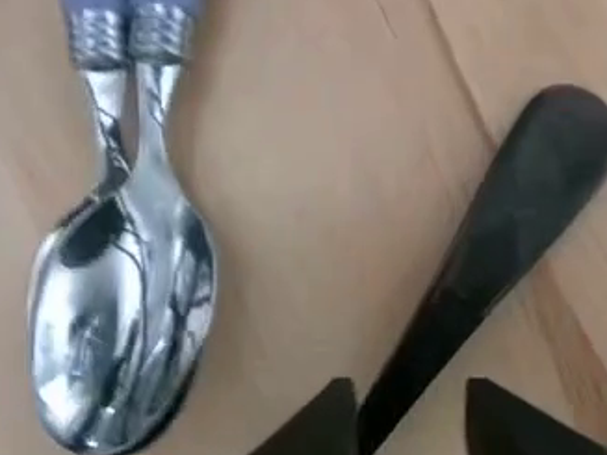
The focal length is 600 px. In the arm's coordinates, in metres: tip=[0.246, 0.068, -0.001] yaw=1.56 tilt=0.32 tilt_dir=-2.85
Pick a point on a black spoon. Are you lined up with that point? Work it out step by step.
Black spoon: at (487, 247)
Where the gripper would land: (423, 393)
Offset right in the image ≈ 0.011 m
Offset up in the image ≈ 0.027 m
Image right, in the arm's axes = (cos(yaw), sin(yaw)) = (cos(1.56), sin(1.56)) = (0.011, 1.000)
Image up, in the arm's axes = (-sin(yaw), cos(yaw)) = (-1.000, 0.011)
Move = offset right × image right + offset up × image up = 0.011 × (0.011, 1.000) + 0.027 × (-1.000, 0.011) = (-0.027, 0.011) m
Target = tip + move = (0.246, 0.068) + (-0.027, 0.011) = (0.219, 0.079) m
Length of the move = √((-0.027)² + 0.011²) = 0.029 m
Lined up (within 0.02 m)? 0.029 ≥ 0.02, so no
